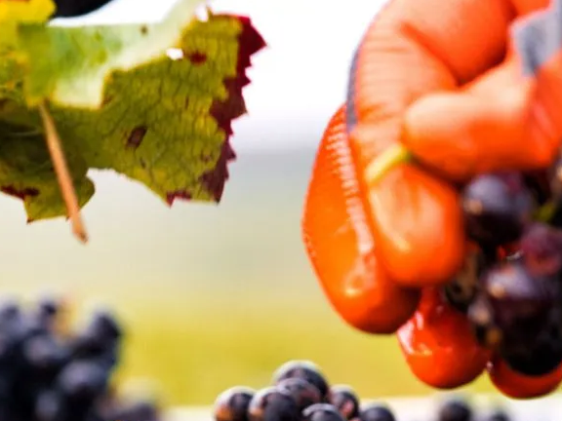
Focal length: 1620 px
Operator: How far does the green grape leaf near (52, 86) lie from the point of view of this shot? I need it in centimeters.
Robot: Its depth is about 32 cm.
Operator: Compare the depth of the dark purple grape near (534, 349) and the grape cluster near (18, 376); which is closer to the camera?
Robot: That's the dark purple grape.
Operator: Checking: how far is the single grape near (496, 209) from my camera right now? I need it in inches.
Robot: It's about 11 in away.
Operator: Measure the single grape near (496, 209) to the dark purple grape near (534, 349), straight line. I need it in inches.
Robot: Around 1 in.
